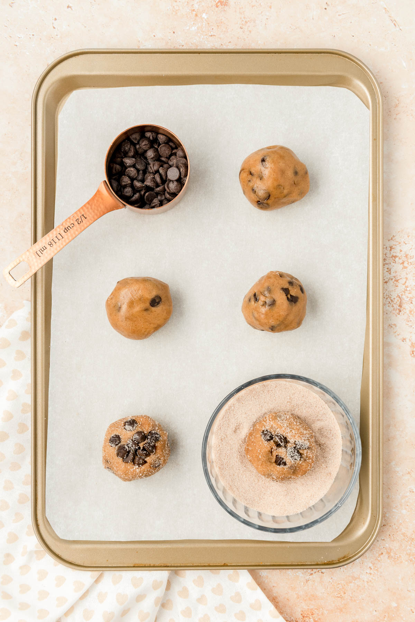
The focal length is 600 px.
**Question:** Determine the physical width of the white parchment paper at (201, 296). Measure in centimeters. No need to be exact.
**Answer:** approximately 28 cm

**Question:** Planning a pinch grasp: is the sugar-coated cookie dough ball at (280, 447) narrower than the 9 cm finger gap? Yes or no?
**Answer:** yes

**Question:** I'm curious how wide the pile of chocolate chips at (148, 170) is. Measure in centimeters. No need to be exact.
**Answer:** approximately 6 cm

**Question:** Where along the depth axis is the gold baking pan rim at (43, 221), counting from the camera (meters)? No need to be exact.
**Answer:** approximately 0.50 m

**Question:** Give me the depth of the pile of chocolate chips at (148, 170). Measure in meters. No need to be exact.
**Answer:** approximately 0.48 m

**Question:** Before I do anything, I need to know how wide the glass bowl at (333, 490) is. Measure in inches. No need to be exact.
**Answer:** approximately 5 in

